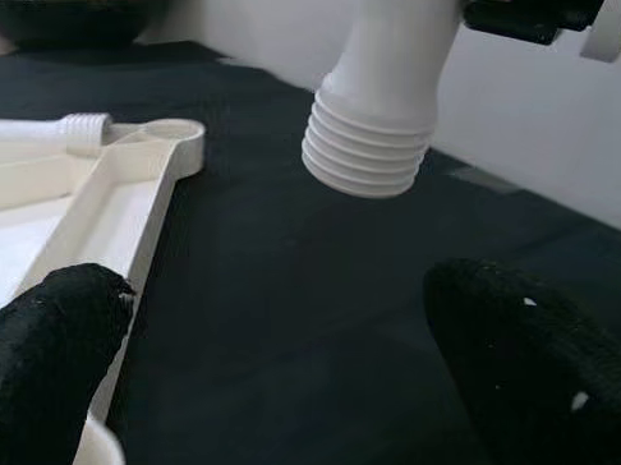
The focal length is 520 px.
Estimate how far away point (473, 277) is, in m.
0.086
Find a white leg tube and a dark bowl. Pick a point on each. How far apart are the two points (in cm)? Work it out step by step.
White leg tube: at (373, 120), depth ≈ 19.0 cm
Dark bowl: at (104, 19), depth ≈ 86.3 cm
Difference across the image ≈ 41.9 cm
Depth difference = 86.3 − 19.0 = 67.3 cm
Distance = √(difference across the image² + depth difference²) = √(41.9² + 67.3²) = 79.3 cm
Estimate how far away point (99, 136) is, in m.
0.435
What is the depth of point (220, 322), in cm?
30.3
